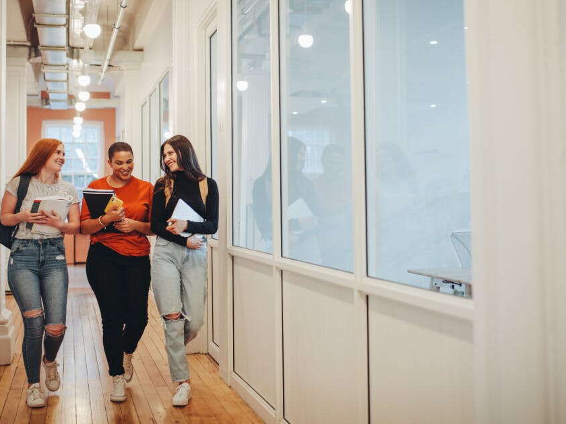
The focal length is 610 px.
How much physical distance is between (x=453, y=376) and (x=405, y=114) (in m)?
0.95

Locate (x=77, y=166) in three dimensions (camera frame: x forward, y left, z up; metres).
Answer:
(14.06, 4.68, 1.04)

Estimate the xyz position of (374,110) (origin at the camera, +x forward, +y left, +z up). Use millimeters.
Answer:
(2141, -326, 362)

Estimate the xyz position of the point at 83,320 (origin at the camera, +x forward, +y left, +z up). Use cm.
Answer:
(615, 199, -109)

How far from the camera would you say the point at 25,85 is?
27.0 feet

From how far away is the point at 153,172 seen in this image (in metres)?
7.37

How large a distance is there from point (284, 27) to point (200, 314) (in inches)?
62.3

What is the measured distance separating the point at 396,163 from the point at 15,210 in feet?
7.28

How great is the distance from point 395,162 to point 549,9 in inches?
38.4

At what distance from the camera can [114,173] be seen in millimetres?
3460

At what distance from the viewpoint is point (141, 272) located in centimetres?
342

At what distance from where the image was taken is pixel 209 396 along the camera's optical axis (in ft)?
11.6

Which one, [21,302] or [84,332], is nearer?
[21,302]

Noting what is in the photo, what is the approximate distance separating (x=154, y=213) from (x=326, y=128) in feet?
4.02

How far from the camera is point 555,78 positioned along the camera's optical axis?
1110 mm

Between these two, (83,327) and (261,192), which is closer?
(261,192)

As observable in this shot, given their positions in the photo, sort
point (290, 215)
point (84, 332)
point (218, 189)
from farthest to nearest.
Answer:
point (84, 332) → point (218, 189) → point (290, 215)

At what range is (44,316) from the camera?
3.39m

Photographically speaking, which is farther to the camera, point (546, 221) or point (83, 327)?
point (83, 327)

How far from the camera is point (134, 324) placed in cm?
344

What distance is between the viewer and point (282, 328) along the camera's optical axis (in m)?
2.94

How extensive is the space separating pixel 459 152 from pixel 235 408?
6.69ft

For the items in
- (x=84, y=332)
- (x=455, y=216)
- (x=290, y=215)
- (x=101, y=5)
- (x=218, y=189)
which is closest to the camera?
(x=455, y=216)
